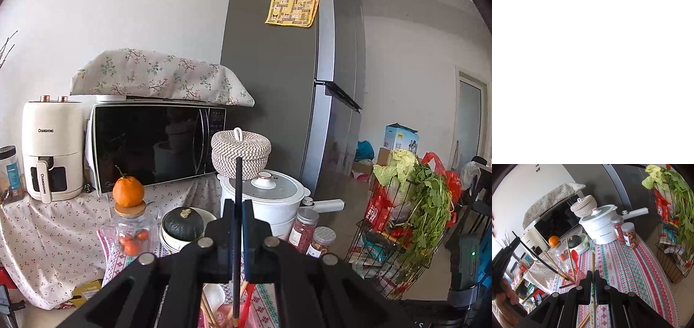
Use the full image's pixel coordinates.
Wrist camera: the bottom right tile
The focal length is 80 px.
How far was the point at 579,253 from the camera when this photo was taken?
19.19 inches

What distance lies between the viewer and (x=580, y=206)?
37.1cm

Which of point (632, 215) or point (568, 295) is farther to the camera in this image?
point (632, 215)

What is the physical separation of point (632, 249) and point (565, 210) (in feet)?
1.839

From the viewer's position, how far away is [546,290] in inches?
27.42

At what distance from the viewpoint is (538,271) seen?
64.8cm

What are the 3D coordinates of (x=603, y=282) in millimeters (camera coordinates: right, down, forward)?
(12, 36, 90)

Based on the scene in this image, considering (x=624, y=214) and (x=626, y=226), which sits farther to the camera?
(x=624, y=214)

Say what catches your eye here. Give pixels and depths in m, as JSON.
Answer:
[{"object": "table", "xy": [637, 271], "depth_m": 0.258}]

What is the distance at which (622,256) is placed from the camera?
1.128ft

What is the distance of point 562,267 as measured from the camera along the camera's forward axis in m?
0.292

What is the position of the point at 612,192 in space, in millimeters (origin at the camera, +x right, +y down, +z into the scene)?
(142, -445, 429)

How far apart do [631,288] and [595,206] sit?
0.464 meters

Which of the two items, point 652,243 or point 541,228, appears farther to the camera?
point 652,243

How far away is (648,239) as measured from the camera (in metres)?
0.674

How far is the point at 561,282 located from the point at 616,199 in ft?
2.237

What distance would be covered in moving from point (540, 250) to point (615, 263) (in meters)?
0.657

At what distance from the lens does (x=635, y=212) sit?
0.364 metres
